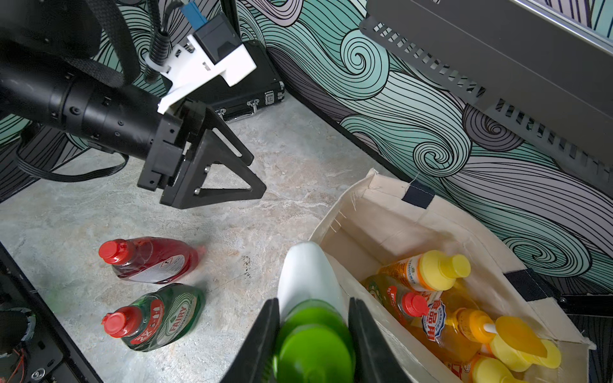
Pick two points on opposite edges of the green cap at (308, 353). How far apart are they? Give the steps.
Actual size: about 2.2 cm
Edge pixels: (279, 353), (351, 353)
Size in the image = 351 - 279 = 72 px
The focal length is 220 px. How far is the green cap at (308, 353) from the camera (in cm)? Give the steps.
Distance from the camera = focal length * actual size / size in the image = 220 * 2.2 / 72 = 6.7 cm
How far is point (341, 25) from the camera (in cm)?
49.7
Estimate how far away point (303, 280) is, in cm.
9.9
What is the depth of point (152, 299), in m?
0.294
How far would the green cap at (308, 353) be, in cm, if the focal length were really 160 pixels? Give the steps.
Distance from the camera = focal length * actual size / size in the image = 160 * 2.2 / 72 = 4.9 cm
